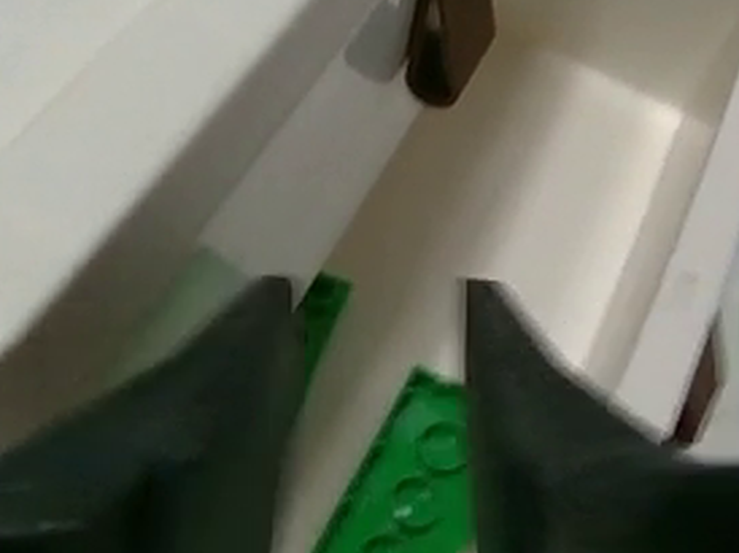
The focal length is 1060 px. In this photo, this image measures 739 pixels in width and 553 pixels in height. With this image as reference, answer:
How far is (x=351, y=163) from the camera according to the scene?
20.5 cm

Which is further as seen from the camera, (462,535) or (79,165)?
(462,535)

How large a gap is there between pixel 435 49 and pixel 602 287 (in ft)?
0.44

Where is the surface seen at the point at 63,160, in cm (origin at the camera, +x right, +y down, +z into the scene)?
(-3.2, -1.2, 11.3)

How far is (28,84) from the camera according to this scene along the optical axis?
0.418ft

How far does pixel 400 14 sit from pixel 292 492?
130 mm

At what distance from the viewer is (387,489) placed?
26.5cm

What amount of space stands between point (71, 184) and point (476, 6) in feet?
0.39

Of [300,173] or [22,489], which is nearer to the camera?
[22,489]

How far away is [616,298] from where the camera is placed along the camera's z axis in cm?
30.1

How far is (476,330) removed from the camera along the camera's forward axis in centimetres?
12.2

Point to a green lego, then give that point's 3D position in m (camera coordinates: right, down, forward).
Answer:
(416, 513), at (0.012, 0.057, 0.262)

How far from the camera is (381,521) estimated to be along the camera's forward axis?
261mm

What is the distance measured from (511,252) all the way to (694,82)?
0.09 meters

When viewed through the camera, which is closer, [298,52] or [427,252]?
[298,52]

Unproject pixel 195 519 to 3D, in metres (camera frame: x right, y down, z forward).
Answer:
(-0.014, 0.020, 0.089)

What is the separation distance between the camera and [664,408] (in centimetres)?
21.8

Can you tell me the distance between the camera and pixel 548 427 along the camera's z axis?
9.1 centimetres
